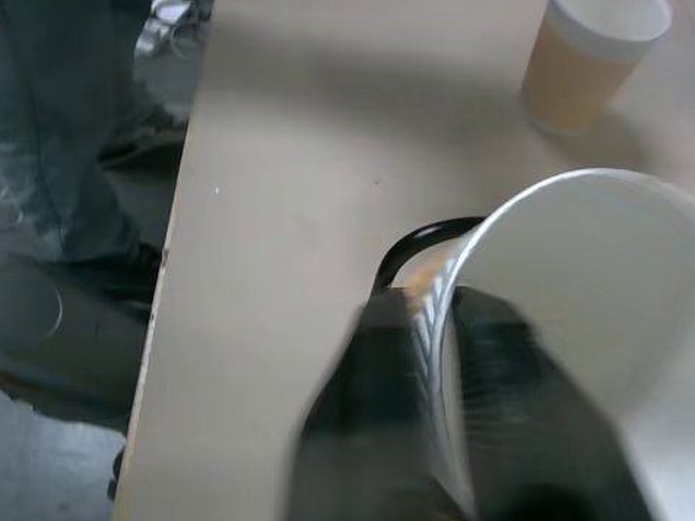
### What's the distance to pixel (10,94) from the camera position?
The range from the camera to pixel (10,94) is 0.76 m.

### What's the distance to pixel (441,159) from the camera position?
The range from the camera to pixel (441,159) is 0.36 m.

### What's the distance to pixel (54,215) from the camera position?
The range from the camera to pixel (54,215) is 0.93 m.

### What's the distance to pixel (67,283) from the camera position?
The range from the camera to pixel (67,283) is 0.44 m.

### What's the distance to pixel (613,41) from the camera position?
The range from the camera to pixel (613,41) is 0.32 m.

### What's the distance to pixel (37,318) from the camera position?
The range from the camera to pixel (37,318) is 0.39 m.

